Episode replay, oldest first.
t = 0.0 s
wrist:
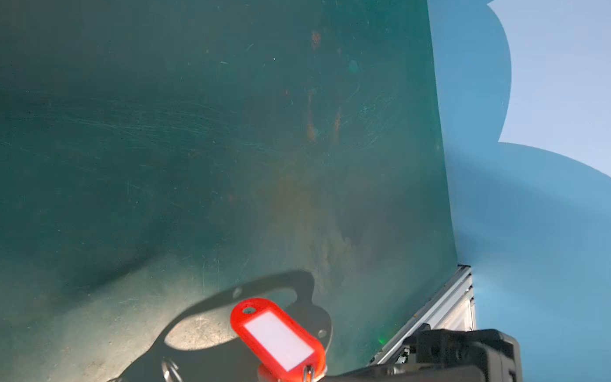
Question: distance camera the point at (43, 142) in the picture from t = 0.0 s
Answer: roughly 21.0 centimetres

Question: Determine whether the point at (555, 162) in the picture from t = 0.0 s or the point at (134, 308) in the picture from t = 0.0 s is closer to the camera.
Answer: the point at (134, 308) in the picture from t = 0.0 s

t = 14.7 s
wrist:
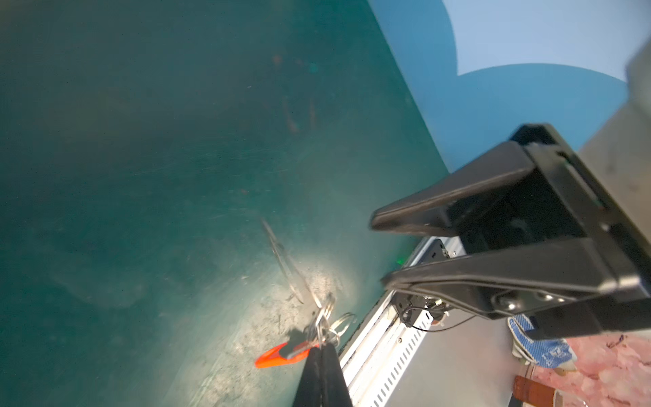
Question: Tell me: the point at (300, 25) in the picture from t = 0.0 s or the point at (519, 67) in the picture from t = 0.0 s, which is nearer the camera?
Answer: the point at (300, 25) in the picture from t = 0.0 s

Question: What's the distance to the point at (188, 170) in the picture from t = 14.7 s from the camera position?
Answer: roughly 29.5 centimetres

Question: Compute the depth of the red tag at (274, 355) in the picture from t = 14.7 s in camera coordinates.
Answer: roughly 32.7 centimetres

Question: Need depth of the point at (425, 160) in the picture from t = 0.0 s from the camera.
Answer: roughly 55.7 centimetres

